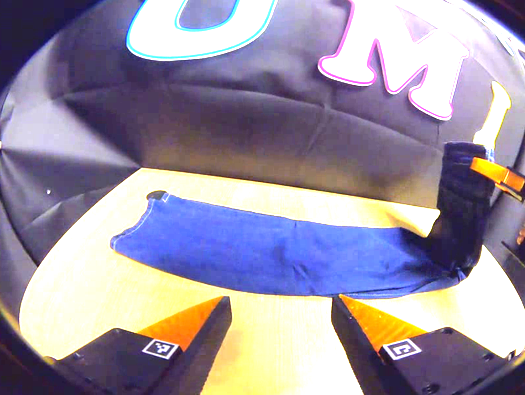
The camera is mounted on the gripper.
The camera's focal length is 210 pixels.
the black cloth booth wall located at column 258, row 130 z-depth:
0.424 metres.
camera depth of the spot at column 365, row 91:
0.319 metres.
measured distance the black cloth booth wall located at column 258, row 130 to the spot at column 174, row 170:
0.283 metres.
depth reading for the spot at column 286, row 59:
0.295 metres.
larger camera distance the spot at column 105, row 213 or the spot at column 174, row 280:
The spot at column 105, row 213.
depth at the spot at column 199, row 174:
0.551 metres.
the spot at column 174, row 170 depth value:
0.553 metres.
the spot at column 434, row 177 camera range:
0.452 metres.
